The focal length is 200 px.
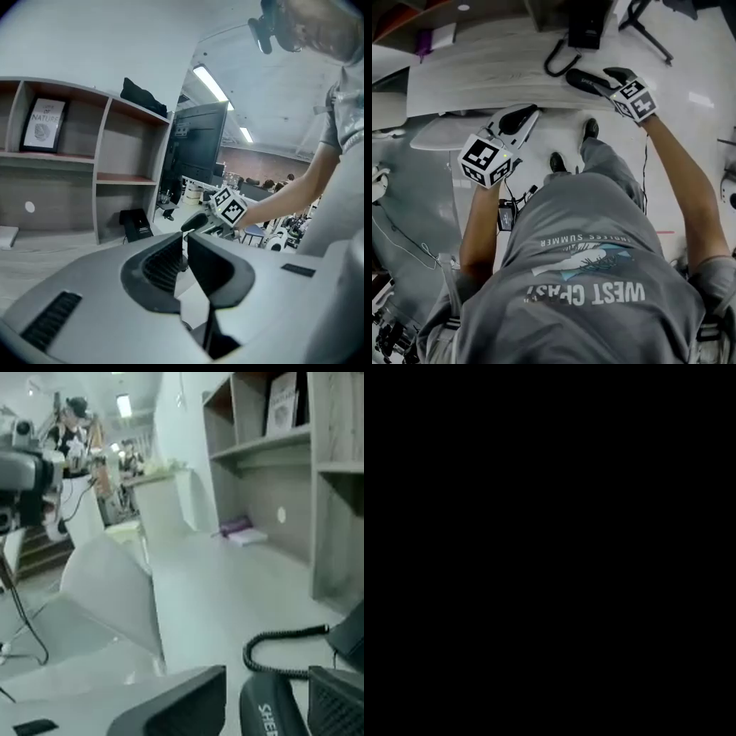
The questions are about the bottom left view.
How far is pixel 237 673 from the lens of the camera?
0.281 m

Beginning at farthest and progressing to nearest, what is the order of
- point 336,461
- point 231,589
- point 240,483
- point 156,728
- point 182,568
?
1. point 240,483
2. point 182,568
3. point 231,589
4. point 336,461
5. point 156,728

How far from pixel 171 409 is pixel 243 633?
8.374ft

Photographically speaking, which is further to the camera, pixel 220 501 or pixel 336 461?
pixel 220 501

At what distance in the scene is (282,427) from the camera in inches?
17.49

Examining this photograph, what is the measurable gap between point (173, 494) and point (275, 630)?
1254mm

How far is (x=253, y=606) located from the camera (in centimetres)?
41.8

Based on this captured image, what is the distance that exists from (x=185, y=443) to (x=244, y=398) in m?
1.445

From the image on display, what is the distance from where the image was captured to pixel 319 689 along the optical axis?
0.068m

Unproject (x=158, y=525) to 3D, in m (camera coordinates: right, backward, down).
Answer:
(-0.169, -1.515, -0.203)

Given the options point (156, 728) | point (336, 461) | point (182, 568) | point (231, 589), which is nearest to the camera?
point (156, 728)

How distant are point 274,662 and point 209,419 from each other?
0.897 meters

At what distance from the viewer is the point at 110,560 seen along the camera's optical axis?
0.616m

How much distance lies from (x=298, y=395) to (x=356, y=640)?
553 mm

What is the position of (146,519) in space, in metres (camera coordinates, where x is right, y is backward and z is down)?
(-0.250, -1.484, -0.235)

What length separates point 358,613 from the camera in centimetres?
22.7

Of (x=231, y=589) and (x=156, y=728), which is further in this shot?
(x=231, y=589)

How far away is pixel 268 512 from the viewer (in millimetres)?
710

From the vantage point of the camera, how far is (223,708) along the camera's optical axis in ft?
0.282

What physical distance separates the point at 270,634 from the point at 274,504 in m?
0.496

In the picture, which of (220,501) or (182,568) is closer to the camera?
(182,568)

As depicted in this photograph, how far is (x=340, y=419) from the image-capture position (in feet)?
0.807

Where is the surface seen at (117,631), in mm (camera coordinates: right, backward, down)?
(-127, -391, 142)
